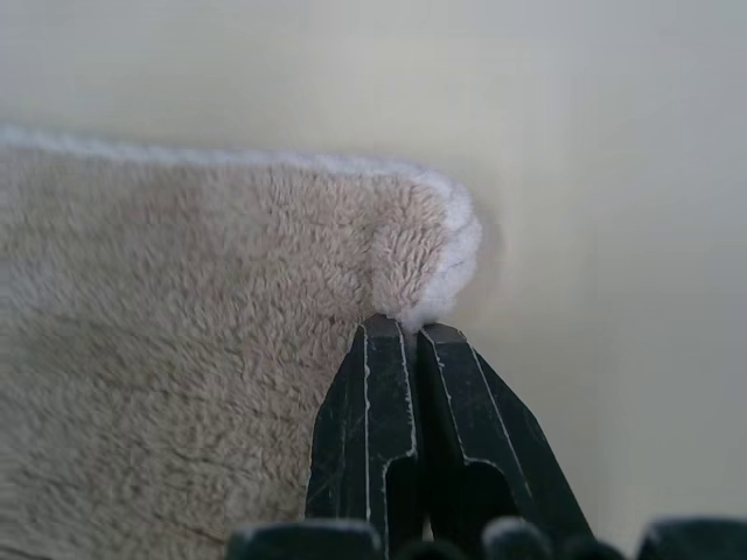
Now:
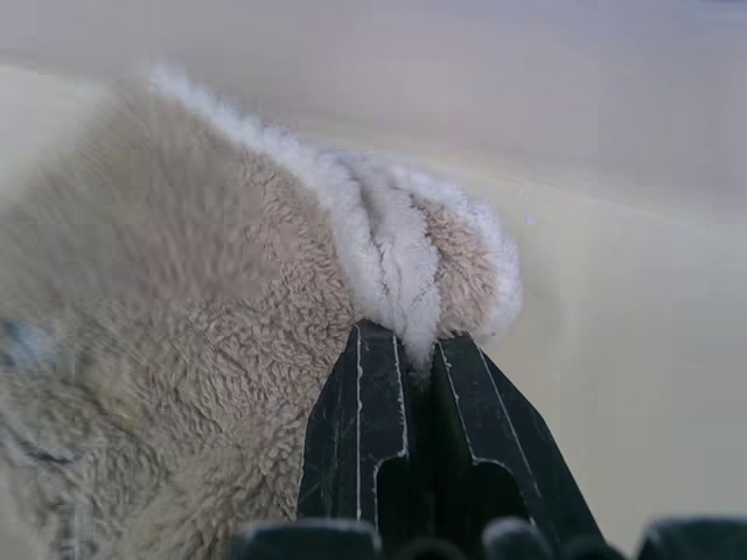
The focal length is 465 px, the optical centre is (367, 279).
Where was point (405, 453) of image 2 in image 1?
on the gripper
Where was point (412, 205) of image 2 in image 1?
moved
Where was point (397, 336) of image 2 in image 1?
moved
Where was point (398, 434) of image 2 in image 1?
on the gripper
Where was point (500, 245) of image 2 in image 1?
moved
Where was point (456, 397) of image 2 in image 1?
on the gripper
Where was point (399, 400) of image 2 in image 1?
on the gripper
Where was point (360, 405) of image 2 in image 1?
on the gripper
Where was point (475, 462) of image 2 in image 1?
on the gripper
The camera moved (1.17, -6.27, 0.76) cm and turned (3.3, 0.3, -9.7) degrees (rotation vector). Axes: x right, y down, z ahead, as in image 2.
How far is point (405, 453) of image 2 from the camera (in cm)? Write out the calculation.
Same point in image 1: it moves with the camera, so can't triangulate
Depth ~ 5.8 cm
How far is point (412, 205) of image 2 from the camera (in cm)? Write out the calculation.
Same point in image 1: it moved, so can't triangulate
Depth ~ 9.9 cm
